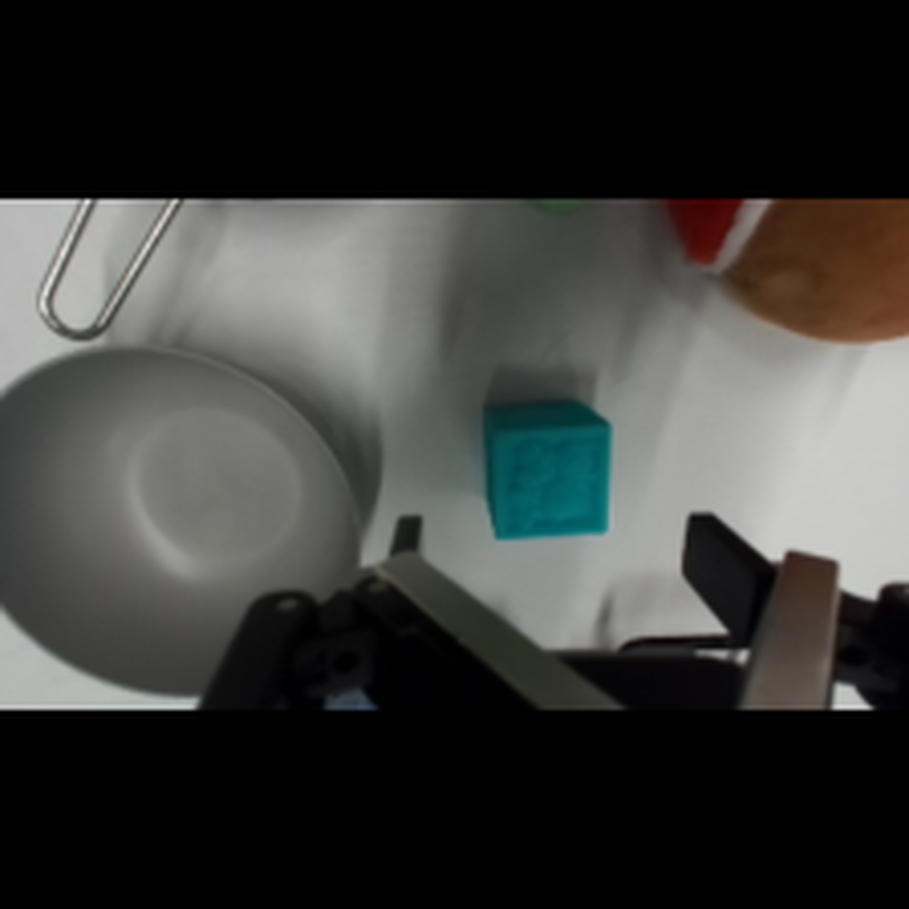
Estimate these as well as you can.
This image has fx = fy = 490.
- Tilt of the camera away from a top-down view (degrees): 16°
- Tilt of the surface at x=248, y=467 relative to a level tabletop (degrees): 1°
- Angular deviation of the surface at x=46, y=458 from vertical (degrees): 24°
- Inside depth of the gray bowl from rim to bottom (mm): 52 millimetres
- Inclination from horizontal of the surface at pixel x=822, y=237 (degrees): 53°
